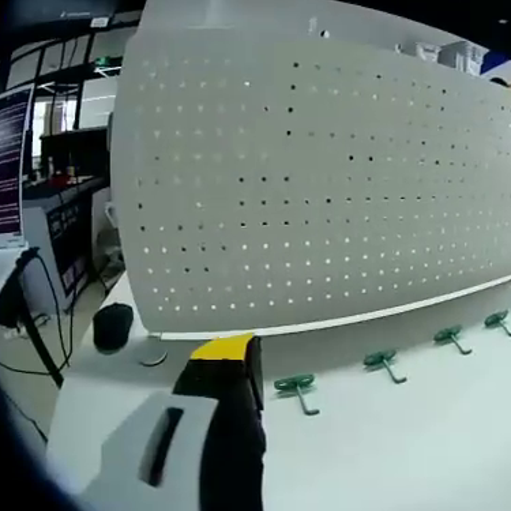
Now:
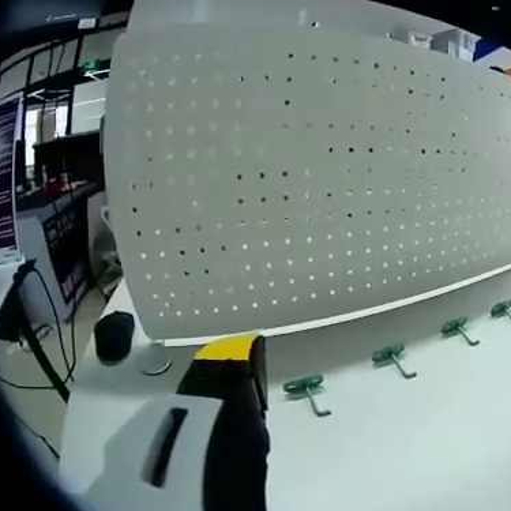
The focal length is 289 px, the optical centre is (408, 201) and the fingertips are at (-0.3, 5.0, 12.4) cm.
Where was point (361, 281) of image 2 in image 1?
[357, 286]
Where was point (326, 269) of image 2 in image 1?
[323, 273]
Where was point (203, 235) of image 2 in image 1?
[205, 233]
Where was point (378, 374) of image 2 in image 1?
[370, 377]
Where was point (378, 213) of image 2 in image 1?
[376, 220]
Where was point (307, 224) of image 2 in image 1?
[306, 228]
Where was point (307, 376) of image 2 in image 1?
[298, 375]
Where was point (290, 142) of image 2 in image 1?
[294, 148]
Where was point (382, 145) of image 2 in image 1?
[382, 154]
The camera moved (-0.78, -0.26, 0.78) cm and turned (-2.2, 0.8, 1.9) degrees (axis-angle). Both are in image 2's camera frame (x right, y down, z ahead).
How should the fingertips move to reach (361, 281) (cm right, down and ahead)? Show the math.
Match in image 1: (357, 286)
Lens distortion: small
Without the rotation = (357, 286) rotated by (2.2, -0.8, -1.9) degrees = (356, 276)
Shift in x = 356 - 361 = -5 px, too small to triangulate
Depth by eye ≈ 37.4 cm
Right of the camera ≈ -6.3 cm
Down from the camera ≈ 10.7 cm
From the fingertips = (right, down, depth) - fingertips = (-6.3, 10.7, 37.4) - (-0.3, 5.0, 12.4) = (-6.0, 5.7, 25.0) cm
Would closing now pinch that exact spot? no
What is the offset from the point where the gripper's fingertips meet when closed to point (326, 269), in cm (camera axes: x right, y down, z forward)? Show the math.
Match in image 1: (323, 273)
Lens distortion: small
Without the rotation = (323, 273) rotated by (2.2, -0.8, -1.9) degrees = (322, 264)
Shift in y = 264 - 269 = -5 px, too small to triangulate
Depth by eye ≈ 34.2 cm
Right of the camera ≈ -10.3 cm
Down from the camera ≈ 8.3 cm
From the fingertips = (right, down, depth) - fingertips = (-10.3, 8.3, 34.2) - (-0.3, 5.0, 12.4) = (-10.0, 3.3, 21.8) cm
Would closing now pinch that exact spot? no
